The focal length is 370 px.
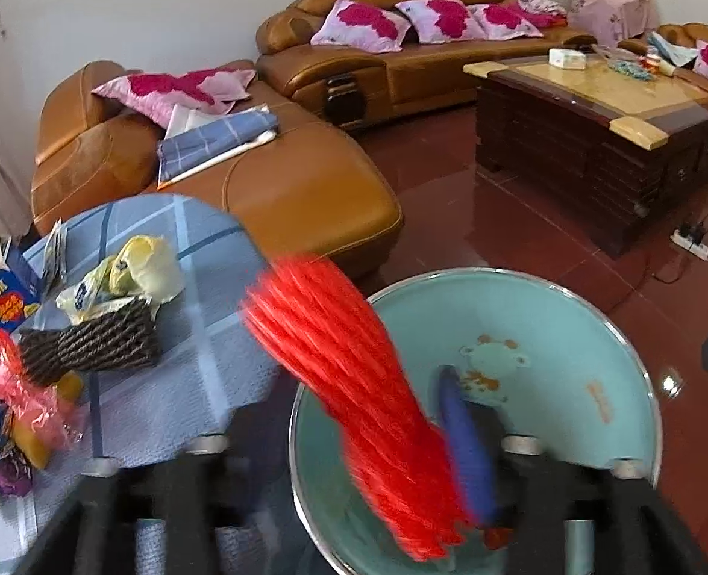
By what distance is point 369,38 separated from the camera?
1664mm

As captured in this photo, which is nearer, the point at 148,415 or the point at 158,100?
the point at 148,415

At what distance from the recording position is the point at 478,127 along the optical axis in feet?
4.399

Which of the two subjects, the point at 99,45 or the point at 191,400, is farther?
the point at 99,45

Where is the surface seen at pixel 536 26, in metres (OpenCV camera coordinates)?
(1.269, -1.832, 1.898)

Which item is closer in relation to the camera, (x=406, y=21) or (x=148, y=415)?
(x=148, y=415)

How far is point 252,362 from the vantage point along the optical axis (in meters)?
0.212

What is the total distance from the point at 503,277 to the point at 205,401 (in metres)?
0.208

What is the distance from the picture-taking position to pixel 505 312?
264mm

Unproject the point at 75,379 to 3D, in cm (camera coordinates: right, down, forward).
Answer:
(-21.7, 7.2, 22.2)

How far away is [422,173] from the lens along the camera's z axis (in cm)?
149.9

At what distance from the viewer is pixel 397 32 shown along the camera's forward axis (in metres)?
1.761

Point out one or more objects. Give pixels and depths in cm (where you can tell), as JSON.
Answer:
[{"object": "black foam net", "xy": [93, 345]}, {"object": "red foam net", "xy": [352, 400]}, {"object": "blue checked tablecloth", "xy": [195, 369], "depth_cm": 21.3}, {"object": "light blue enamel basin", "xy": [575, 345], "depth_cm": 23.0}, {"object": "brown sofa", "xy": [219, 171], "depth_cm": 90.7}, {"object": "yellow-white wrapper", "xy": [129, 279]}]

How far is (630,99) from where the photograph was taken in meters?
0.869

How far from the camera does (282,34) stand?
5.859 ft

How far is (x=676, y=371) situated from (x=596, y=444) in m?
0.841

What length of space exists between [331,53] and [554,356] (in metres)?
1.782

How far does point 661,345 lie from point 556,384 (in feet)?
2.772
